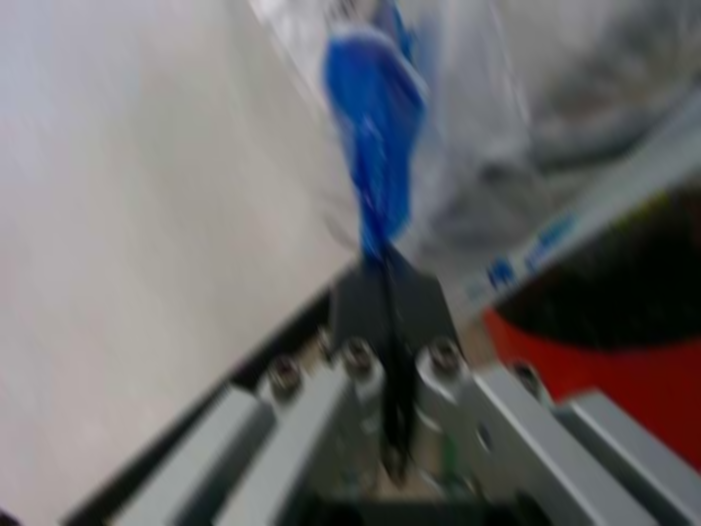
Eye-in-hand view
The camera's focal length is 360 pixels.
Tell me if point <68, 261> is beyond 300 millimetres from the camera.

Yep

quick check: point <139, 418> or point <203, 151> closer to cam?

Point <203, 151>

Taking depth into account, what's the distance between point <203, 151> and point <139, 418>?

Approximately 337 millimetres

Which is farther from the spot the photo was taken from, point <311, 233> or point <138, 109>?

Point <311, 233>

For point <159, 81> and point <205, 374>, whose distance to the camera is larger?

Point <205, 374>

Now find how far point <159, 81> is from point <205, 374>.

Approximately 322 millimetres

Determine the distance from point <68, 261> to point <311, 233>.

Approximately 314 millimetres

